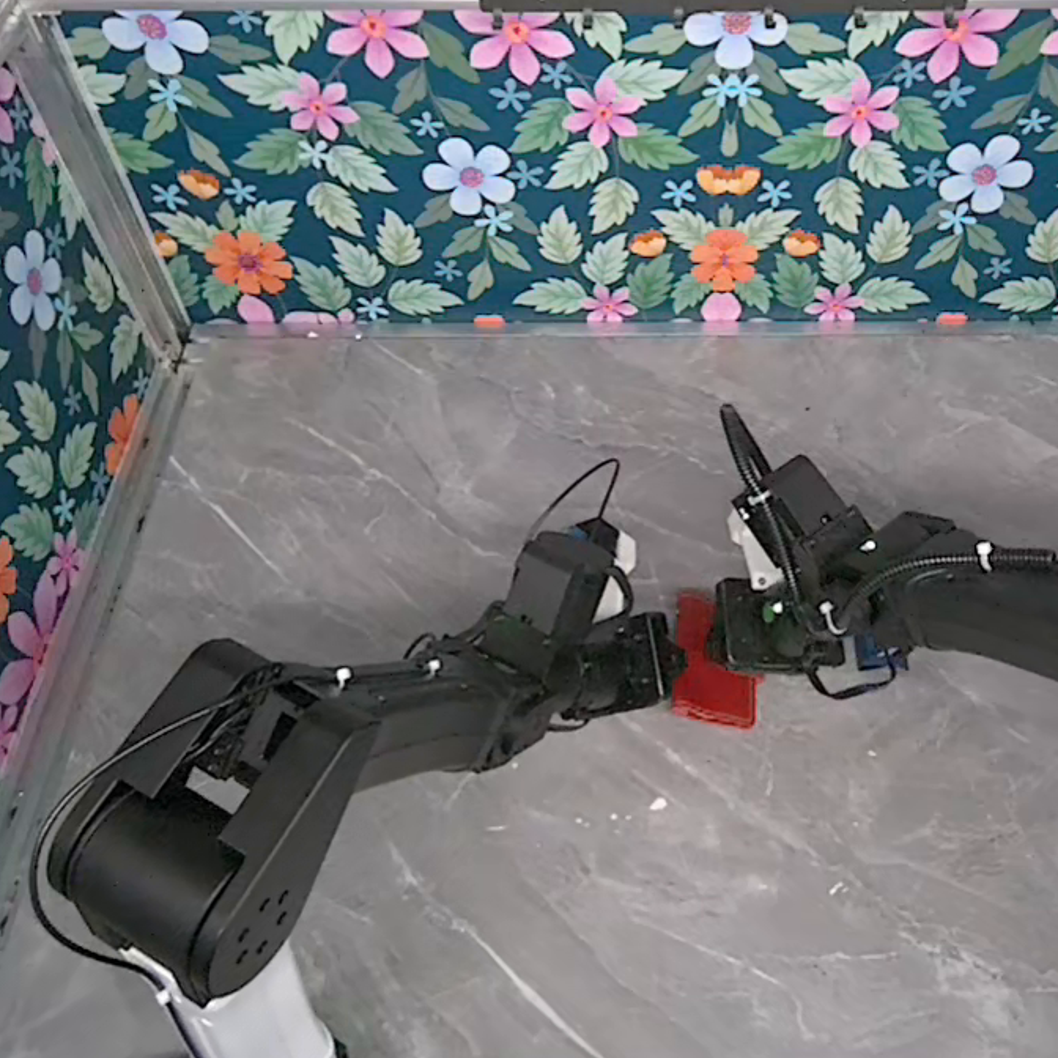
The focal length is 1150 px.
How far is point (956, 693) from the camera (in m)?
0.968
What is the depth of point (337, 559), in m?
1.058
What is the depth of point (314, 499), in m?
1.104
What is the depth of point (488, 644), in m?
0.772
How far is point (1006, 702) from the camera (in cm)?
96.4
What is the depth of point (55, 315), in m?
1.076
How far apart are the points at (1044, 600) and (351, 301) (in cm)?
87.1
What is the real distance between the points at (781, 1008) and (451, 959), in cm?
24.2
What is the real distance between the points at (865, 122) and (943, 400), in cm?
29.1
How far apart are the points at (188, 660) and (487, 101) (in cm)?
67.5
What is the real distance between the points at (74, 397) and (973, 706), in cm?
88.1
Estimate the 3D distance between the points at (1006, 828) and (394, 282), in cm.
79.6
